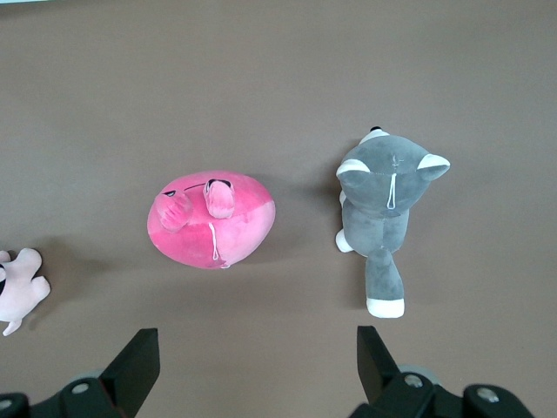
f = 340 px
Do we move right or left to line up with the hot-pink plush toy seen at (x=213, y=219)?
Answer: left
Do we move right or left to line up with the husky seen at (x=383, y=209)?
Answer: right
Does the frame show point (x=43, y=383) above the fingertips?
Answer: no
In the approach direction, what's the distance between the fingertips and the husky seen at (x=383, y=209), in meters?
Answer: 0.288 meters
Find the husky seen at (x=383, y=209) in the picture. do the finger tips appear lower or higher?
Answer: lower
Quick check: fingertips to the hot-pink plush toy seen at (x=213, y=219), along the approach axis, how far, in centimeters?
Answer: 27.2 centimeters
